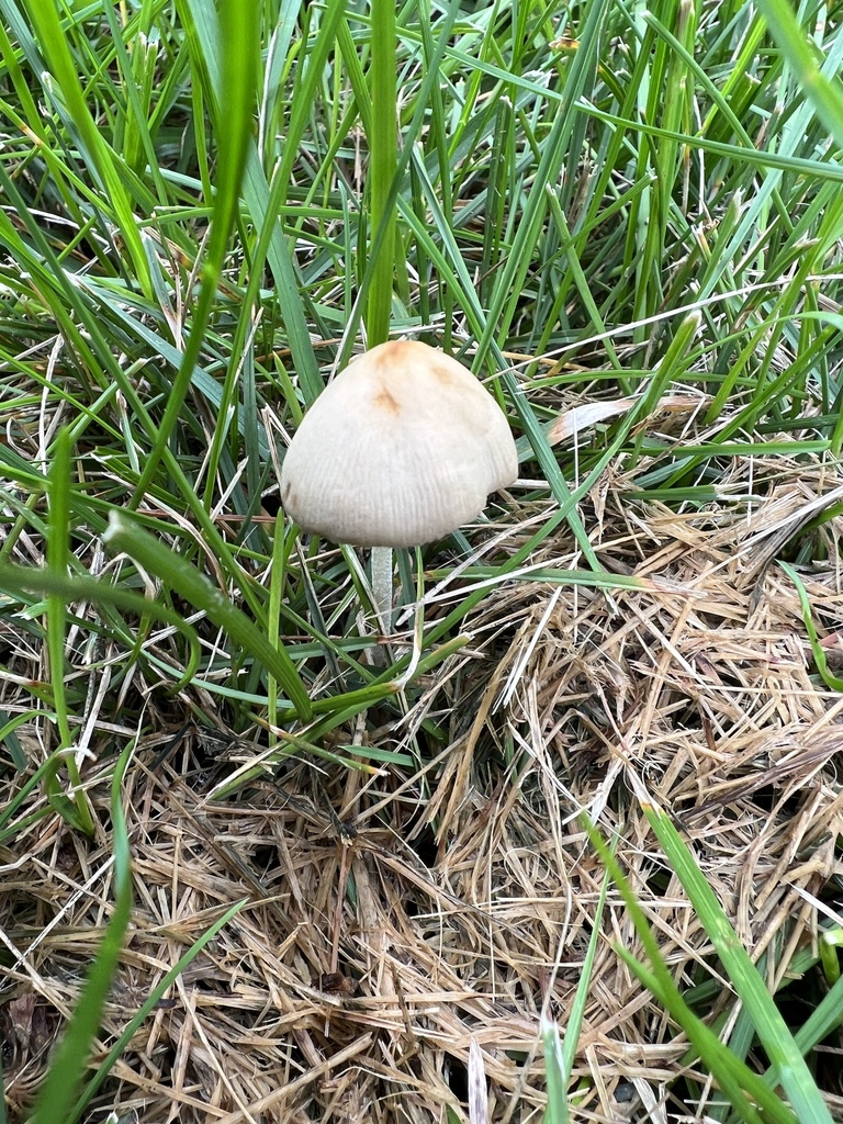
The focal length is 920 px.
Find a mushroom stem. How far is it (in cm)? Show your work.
Location: (382, 586)
Edge pixels: (380, 547), (384, 636)
Apparent size = √((384 − 380)² + (636 − 547)²) = 89 px
Physical size ≈ 1.2 cm
Distance = focal length × physical size / apparent size = 920 × 1.2 / 89 = 12.4 cm
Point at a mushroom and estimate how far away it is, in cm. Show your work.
Location: (395, 456)
Edge pixels: (319, 534), (474, 377)
Apparent size = √((474 − 319)² + (534 − 377)²) = 221 px
Physical size ≈ 2.3 cm
Distance = focal length × physical size / apparent size = 920 × 2.3 / 221 = 9.6 cm
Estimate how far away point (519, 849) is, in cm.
11.7
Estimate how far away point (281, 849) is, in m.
0.12
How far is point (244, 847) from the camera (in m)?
0.12
